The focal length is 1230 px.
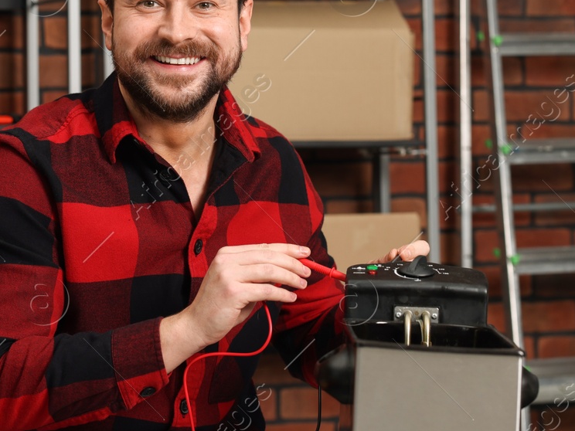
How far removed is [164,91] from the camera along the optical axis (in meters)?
1.65

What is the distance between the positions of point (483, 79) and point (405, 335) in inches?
84.1

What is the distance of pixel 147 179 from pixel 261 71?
1.18 m

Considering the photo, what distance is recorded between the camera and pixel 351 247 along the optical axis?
112 inches

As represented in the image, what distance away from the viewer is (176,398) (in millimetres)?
1584

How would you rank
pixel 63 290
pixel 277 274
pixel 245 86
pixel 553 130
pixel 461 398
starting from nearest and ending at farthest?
pixel 461 398 < pixel 277 274 < pixel 63 290 < pixel 245 86 < pixel 553 130

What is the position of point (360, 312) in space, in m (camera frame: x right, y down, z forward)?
(0.08, 0.10, 1.31)

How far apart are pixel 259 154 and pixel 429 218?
50.6 inches

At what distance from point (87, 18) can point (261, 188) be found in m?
1.30

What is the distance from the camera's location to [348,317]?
1.31 m

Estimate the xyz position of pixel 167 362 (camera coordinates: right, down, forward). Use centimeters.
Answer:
(-14, 17, 139)

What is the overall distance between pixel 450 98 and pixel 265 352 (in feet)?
3.10

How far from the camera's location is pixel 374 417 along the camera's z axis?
1.14 m

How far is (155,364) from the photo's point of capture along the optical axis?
1.40 metres

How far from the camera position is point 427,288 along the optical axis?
1.31 metres

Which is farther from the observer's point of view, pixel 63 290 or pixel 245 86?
pixel 245 86

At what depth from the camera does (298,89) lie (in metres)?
2.83

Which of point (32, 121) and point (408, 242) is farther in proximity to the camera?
point (408, 242)

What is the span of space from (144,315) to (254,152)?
0.32m

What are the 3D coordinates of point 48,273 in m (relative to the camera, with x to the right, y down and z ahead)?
(-0.29, 0.07, 1.50)

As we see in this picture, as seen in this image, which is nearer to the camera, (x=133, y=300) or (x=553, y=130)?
(x=133, y=300)

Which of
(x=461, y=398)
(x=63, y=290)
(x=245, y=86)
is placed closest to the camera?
(x=461, y=398)

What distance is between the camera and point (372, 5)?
9.73 ft
